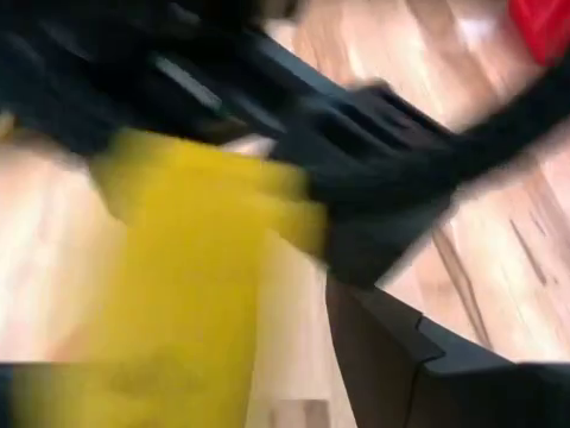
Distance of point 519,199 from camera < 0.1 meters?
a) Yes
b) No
b
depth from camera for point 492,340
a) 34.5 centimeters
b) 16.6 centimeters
b
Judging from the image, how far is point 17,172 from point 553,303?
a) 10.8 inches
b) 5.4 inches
a
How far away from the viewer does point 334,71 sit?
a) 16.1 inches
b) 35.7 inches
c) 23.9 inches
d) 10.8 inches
d
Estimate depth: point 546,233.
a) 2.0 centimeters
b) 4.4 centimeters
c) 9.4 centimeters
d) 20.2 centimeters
d
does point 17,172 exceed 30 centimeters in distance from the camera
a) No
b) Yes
a
